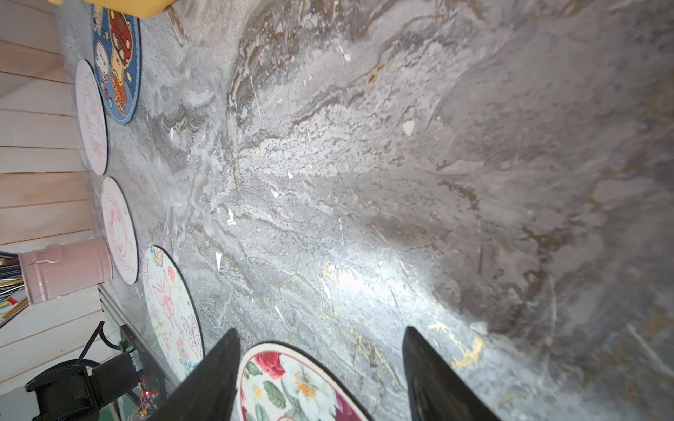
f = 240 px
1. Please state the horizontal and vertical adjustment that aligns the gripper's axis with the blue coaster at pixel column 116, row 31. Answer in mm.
Move the gripper 266 millimetres left and 141 millimetres up.
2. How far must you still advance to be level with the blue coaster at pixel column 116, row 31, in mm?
Estimated 291 millimetres.
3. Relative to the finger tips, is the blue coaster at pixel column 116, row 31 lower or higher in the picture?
The blue coaster at pixel column 116, row 31 is higher in the picture.
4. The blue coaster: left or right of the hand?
Hmm, left.
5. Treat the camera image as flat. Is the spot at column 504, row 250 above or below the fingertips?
The spot at column 504, row 250 appears above the fingertips in the camera image.
